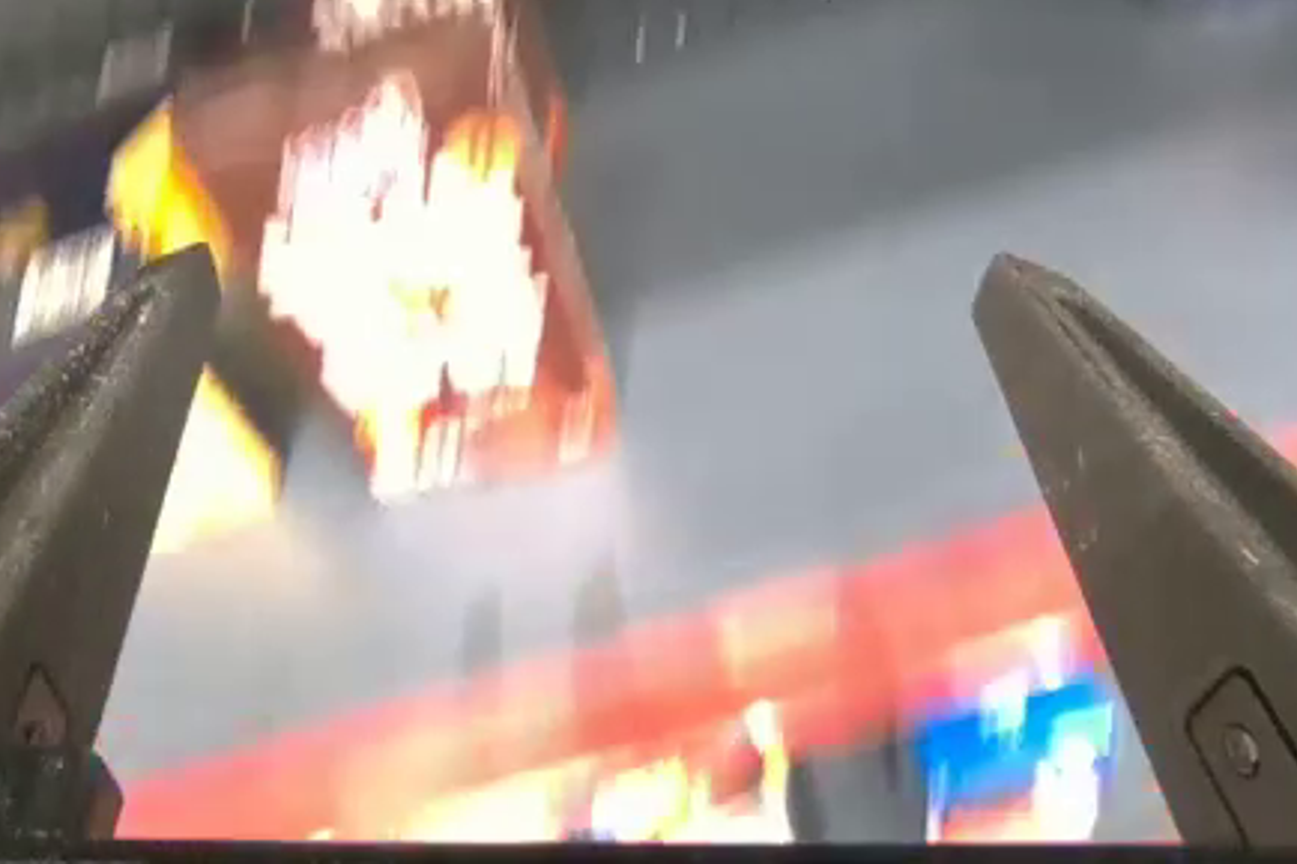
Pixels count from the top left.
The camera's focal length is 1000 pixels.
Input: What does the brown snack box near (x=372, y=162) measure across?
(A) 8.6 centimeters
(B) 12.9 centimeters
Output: (A) 8.6 centimeters
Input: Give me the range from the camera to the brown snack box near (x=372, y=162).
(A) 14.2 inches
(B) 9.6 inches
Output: (B) 9.6 inches
